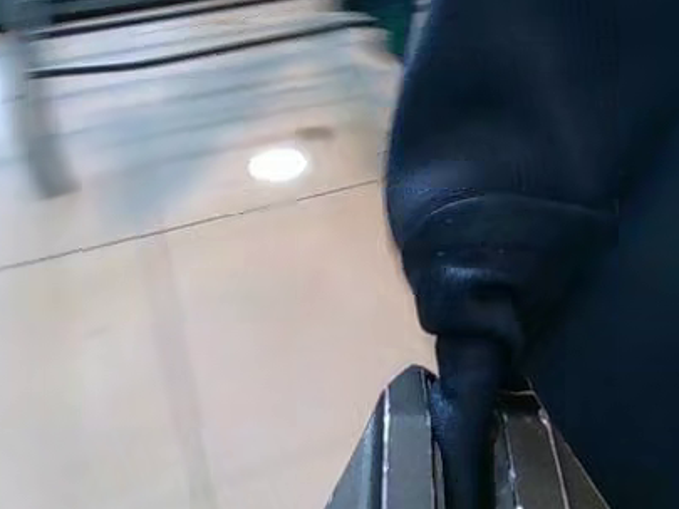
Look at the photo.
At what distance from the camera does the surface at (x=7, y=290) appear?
roughly 37.6 inches

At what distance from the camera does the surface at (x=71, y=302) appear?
roughly 37.1 inches

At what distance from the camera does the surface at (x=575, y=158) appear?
roughly 4.1 inches

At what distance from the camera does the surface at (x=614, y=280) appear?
roughly 4.3 inches

